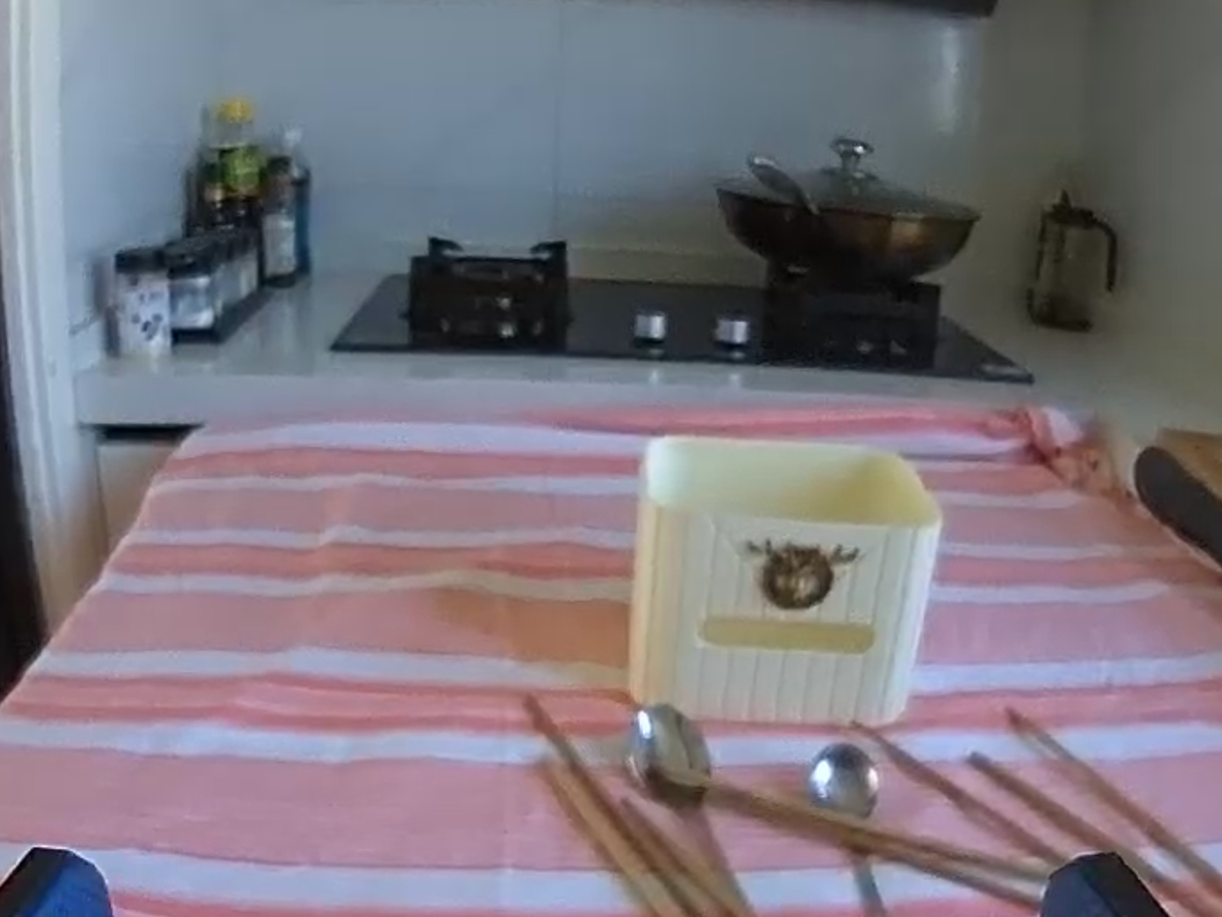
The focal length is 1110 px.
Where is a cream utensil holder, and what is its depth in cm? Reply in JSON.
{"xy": [783, 569], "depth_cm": 57.4}
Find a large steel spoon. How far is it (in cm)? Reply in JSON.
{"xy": [844, 780], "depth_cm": 53.9}
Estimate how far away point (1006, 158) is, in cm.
150.2
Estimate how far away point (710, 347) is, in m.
1.16
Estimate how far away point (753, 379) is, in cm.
107.5
